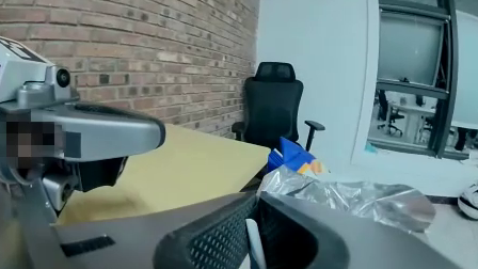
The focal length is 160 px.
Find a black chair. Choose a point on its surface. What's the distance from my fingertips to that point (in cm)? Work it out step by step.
Where the fingertips would meet: at (249, 188), depth ≈ 10.7 cm
Black chair: at (274, 106), depth ≈ 139.2 cm
Ahead = object depth − fingertip depth = 139.2 − 10.7 = 128.5 cm
Right of the fingertips ≈ 14.3 cm
Down from the fingertips ≈ -10.8 cm
Distance = √(ahead² + right² + down²) = √(128.5² + 14.3² + (-10.8)²) = 129.7 cm
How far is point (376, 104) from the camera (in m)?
1.519
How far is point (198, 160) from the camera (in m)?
0.436
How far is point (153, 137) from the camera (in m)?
0.116
